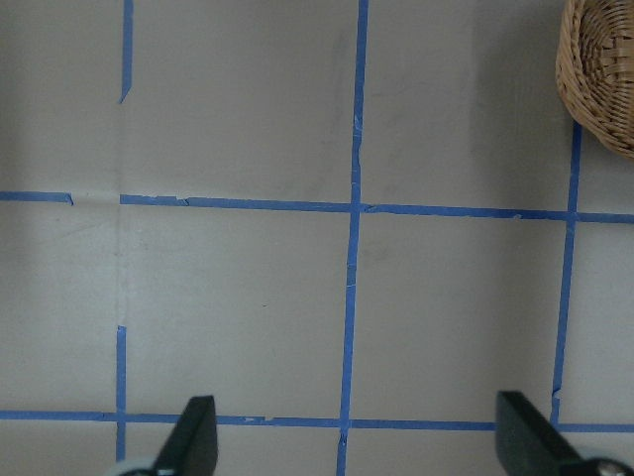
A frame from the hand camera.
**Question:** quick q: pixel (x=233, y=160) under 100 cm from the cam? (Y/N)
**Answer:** Y

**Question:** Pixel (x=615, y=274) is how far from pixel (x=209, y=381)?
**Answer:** roughly 46.1 cm

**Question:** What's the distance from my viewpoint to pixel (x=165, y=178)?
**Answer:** roughly 48.4 cm

